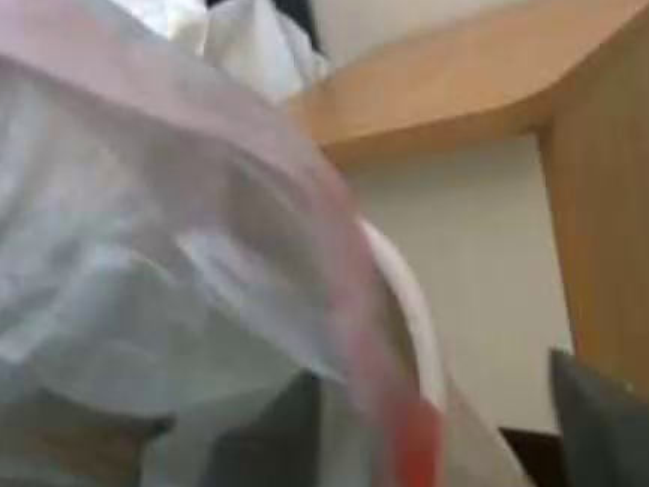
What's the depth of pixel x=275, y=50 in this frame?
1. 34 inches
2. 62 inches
1. 34 inches
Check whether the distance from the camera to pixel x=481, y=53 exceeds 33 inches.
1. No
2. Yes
1. No
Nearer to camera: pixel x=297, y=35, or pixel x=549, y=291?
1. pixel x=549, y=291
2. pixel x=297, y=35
1. pixel x=549, y=291
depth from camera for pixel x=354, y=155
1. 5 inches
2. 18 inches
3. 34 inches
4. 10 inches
2. 18 inches
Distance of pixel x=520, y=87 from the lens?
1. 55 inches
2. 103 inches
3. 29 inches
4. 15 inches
4. 15 inches
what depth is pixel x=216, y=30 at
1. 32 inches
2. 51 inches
1. 32 inches
